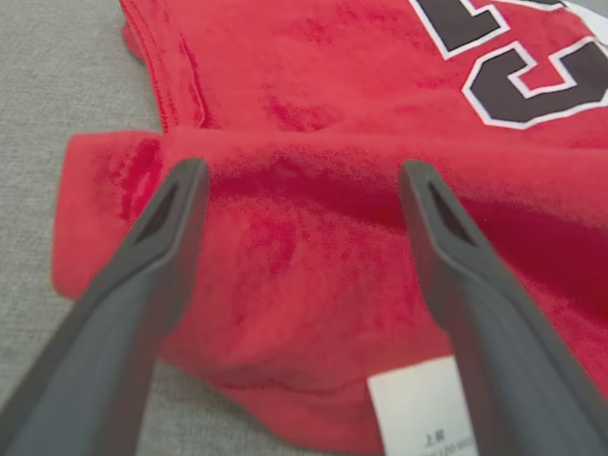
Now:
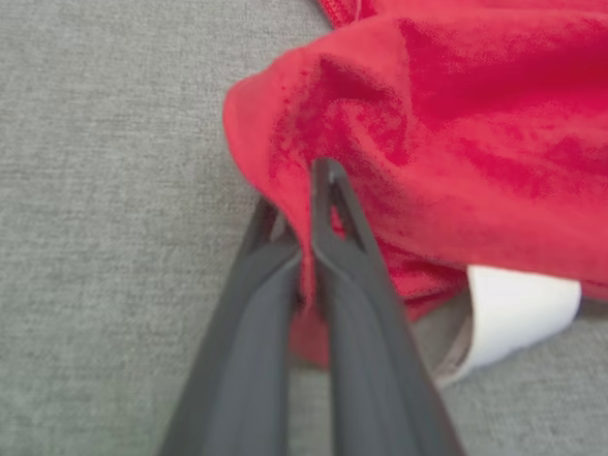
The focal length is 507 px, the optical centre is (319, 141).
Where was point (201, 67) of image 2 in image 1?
hidden
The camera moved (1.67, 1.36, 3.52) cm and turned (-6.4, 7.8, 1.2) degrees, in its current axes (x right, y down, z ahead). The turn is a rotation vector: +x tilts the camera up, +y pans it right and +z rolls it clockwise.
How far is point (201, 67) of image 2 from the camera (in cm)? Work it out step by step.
Same point in image 1: hidden, so can't triangulate
Depth by eye ≈ 15.8 cm
